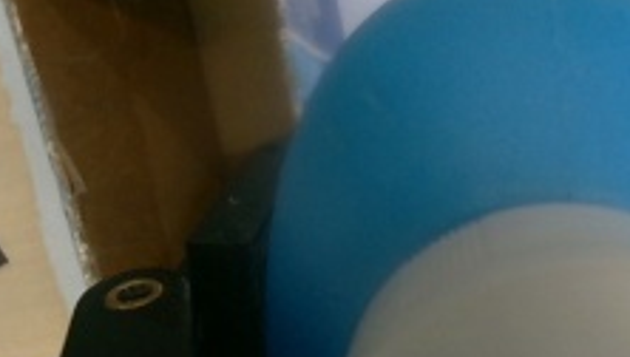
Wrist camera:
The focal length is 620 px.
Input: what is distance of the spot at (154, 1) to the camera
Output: Somewhere near 0.353 metres.
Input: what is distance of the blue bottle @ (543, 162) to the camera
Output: Somewhere near 0.075 metres.
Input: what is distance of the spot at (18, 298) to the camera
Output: Somewhere near 0.489 metres.
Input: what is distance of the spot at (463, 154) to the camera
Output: Somewhere near 0.078 metres.
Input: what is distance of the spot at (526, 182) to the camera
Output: Somewhere near 0.075 metres.
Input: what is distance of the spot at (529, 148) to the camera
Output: Somewhere near 0.076 metres.
